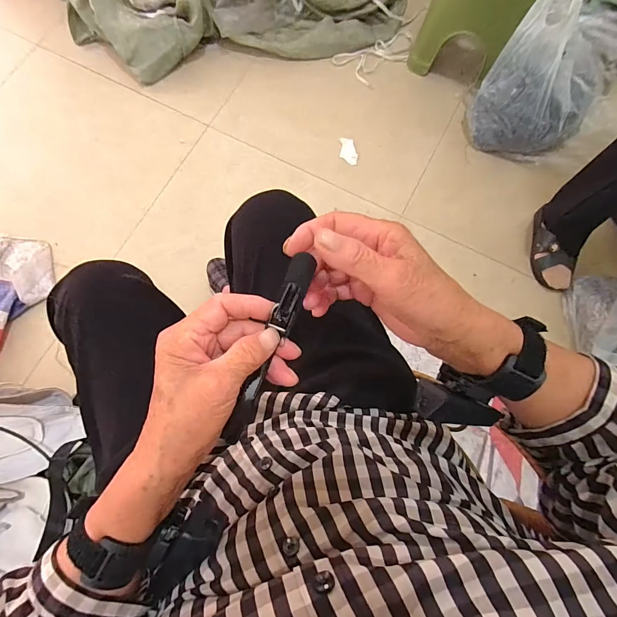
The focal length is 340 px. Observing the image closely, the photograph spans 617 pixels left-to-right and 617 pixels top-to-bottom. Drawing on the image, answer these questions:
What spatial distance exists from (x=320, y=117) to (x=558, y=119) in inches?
23.27

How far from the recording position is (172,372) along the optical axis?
20.1 centimetres

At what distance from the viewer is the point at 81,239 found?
33.88 inches

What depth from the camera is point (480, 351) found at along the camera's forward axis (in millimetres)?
234

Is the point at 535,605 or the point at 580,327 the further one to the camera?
the point at 580,327

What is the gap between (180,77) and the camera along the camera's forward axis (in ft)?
3.369

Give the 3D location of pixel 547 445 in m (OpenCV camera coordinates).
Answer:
(0.195, 0.113, 0.276)

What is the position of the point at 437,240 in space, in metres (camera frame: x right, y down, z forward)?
(0.334, -0.172, 0.896)

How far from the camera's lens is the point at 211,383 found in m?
0.197

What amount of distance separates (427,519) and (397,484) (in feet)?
0.110

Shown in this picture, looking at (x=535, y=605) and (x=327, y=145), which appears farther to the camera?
(x=327, y=145)

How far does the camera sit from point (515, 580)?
17.5cm

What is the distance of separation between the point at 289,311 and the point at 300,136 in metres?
0.892

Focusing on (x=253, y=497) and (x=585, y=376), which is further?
(x=253, y=497)

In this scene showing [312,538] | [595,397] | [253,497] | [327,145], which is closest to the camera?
[312,538]

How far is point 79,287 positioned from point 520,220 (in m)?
1.012

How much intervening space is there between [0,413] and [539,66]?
1369mm

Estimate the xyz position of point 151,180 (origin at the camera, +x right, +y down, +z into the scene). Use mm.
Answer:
(-425, -341, 919)

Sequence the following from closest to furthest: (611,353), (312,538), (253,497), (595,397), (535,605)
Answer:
1. (535,605)
2. (312,538)
3. (595,397)
4. (253,497)
5. (611,353)

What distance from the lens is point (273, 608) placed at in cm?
17.4

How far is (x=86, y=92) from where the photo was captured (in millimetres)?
995

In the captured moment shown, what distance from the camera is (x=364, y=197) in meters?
0.946

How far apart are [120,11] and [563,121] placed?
1201 mm
